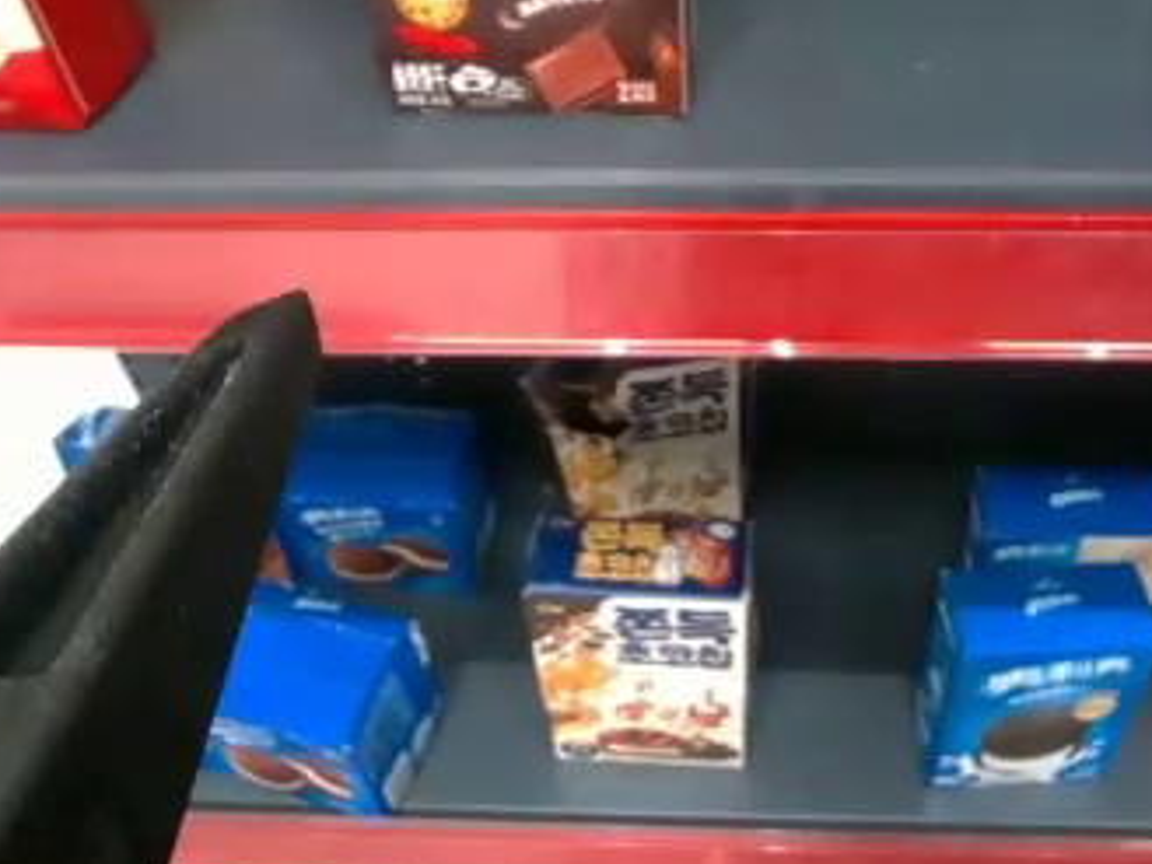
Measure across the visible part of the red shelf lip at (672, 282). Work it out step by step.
Physical size ≈ 3.9 cm
Endpoints: (672, 210), (672, 350)
Apparent size = 350 - 210 = 140 px
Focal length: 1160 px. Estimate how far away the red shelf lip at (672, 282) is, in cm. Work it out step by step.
Depth = focal length · physical size / apparent size = 1160 · 3.9 / 140 = 32.3 cm
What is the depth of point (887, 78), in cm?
35.2
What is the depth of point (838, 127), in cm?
33.4
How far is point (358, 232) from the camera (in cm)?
31.6
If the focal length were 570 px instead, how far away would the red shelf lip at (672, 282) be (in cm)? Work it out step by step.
Depth = focal length · physical size / apparent size = 570 · 3.9 / 140 = 15.9 cm
